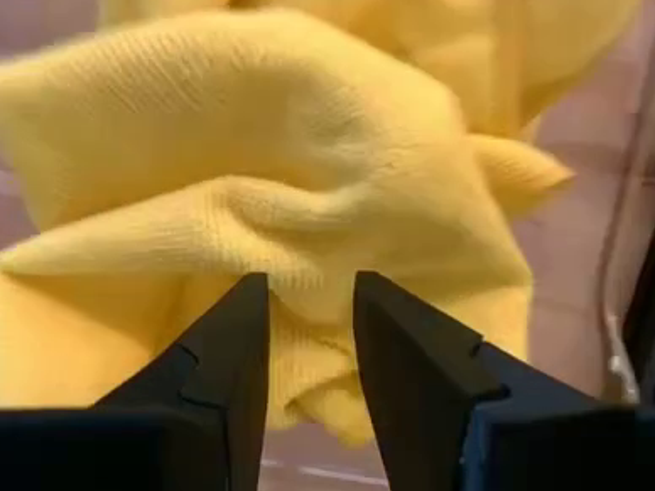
Next target the bunched yellow towel at x=257, y=166: what gripper-frame move gets the fingertips there? Answer in meters. Use a full sentence.
Answer: The move that takes the tool tip to the bunched yellow towel at x=257, y=166, in its own frame, is 0.013 m to the left, 0.018 m up and 0.030 m forward.
